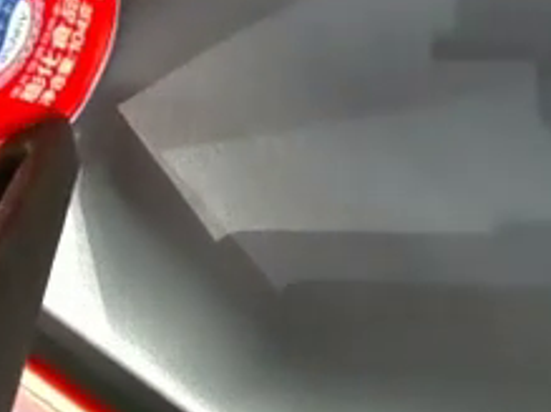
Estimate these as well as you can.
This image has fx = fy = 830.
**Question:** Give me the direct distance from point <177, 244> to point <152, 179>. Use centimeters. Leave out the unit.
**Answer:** 1.2

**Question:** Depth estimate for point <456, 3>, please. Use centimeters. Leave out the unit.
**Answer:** 13.0

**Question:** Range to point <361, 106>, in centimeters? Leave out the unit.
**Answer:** 13.1

